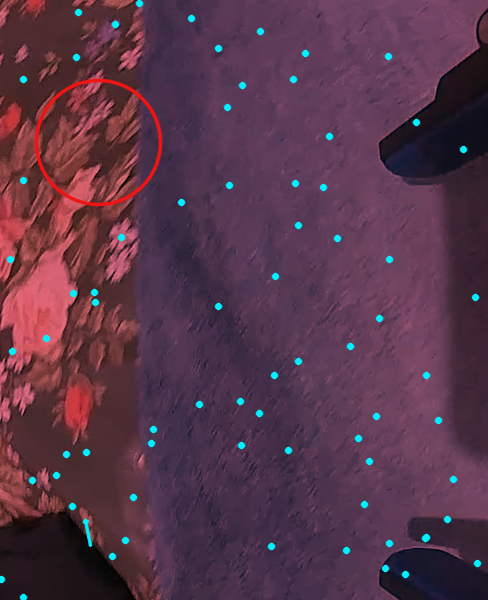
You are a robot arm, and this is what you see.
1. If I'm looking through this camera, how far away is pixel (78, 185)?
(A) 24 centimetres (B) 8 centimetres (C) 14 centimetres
A
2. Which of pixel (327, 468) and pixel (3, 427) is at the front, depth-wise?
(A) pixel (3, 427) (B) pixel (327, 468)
B
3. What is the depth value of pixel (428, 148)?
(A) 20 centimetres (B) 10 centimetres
B
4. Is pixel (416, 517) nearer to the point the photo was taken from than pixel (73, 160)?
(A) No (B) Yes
B
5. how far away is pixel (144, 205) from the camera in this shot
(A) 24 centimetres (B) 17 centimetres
B
